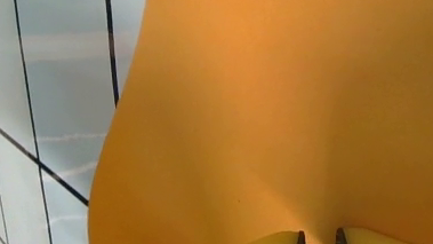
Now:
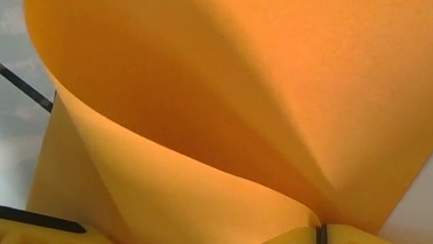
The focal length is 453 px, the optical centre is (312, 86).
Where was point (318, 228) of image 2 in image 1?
on the gripper
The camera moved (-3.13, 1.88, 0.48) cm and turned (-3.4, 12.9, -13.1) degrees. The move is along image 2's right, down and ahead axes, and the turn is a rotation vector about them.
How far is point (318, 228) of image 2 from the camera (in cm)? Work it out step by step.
In image 1: it moves with the camera, so can't triangulate
Depth ~ 8.9 cm
